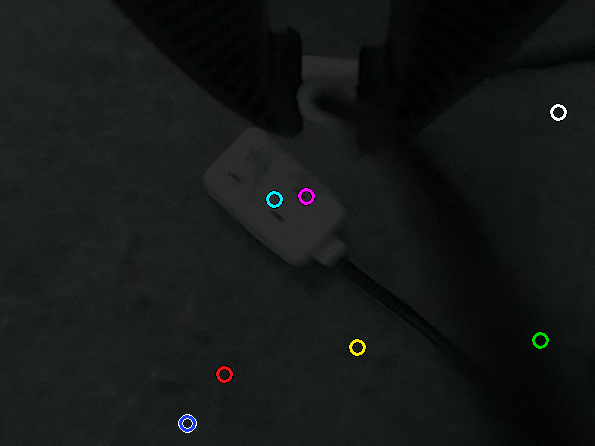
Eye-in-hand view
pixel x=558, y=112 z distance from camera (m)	0.279
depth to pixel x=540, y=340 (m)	0.263
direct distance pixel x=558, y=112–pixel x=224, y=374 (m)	0.173
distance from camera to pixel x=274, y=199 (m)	0.253
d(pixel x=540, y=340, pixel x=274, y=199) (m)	0.119
